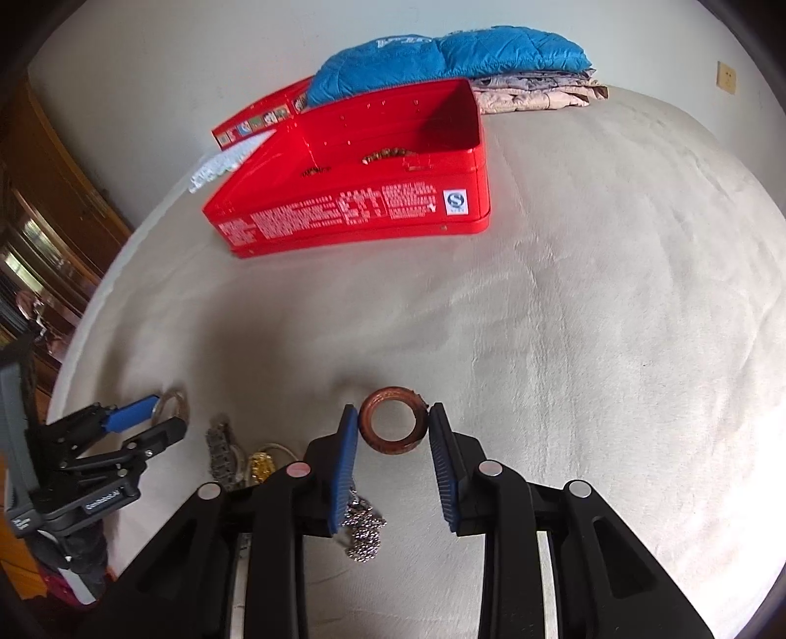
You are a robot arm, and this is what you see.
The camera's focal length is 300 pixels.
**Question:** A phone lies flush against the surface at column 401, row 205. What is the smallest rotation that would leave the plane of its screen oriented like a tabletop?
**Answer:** 88°

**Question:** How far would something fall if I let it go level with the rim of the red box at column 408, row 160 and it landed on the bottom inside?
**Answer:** 2.3 inches

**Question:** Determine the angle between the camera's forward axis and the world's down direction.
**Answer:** 37°

